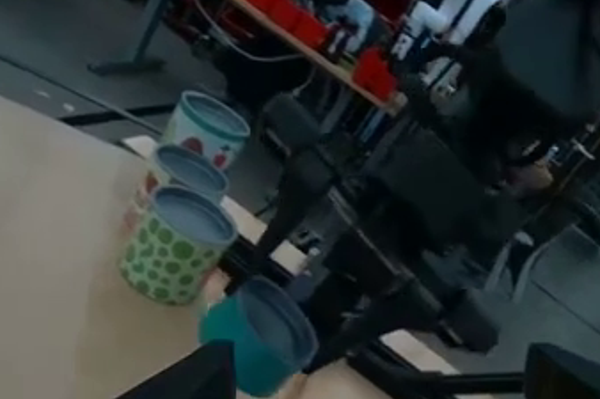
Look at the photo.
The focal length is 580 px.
1. Let's figure out how wide the green-patterned can located at (183, 238) is. In m, please.
0.056 meters
2. Longest visible extent of the green-patterned can located at (183, 238)? In m, please.
0.081 meters
3. What's the depth of the green-patterned can located at (183, 238) in this frame? In m, please.
0.374 meters
